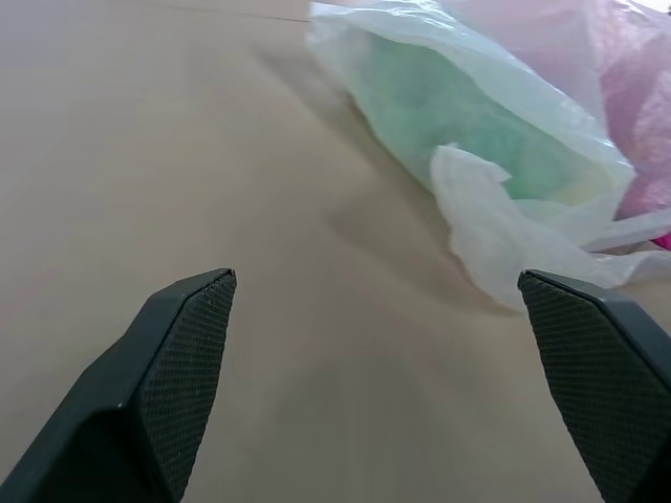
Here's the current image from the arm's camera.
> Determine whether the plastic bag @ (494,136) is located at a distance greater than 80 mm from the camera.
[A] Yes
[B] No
A
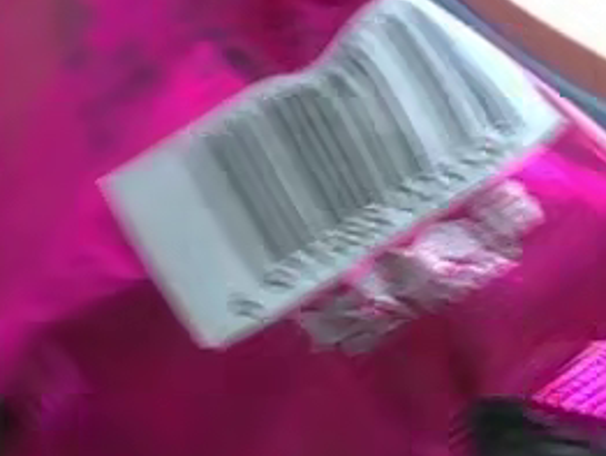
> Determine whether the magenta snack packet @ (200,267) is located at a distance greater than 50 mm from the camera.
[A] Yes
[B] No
A
